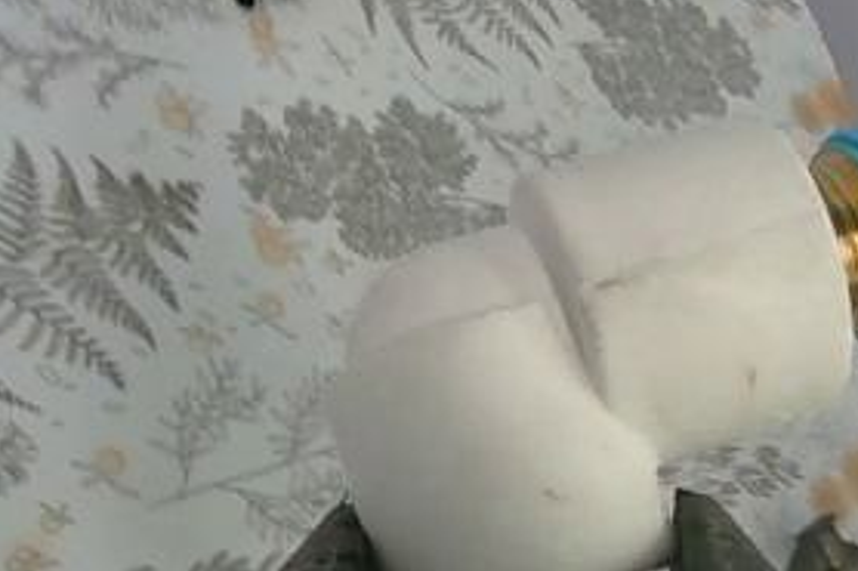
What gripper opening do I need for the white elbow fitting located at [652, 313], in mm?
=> 56 millimeters
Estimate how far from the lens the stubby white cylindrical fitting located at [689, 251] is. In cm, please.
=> 12.6 centimeters
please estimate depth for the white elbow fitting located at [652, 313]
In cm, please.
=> 12.4 centimeters
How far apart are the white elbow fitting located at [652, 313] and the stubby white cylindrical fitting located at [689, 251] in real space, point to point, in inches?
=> 0.3 inches
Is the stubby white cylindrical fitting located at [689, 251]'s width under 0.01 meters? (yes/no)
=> no
